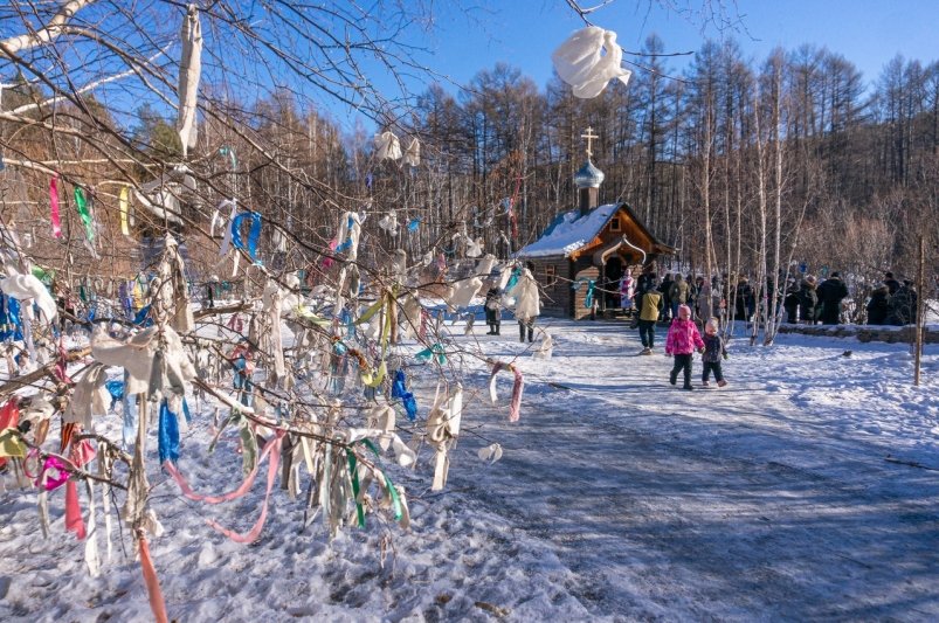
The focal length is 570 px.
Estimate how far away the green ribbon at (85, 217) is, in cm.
229.9
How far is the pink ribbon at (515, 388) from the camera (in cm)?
285.2
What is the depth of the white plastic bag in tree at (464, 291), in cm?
239.6
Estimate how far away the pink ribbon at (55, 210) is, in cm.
251.4
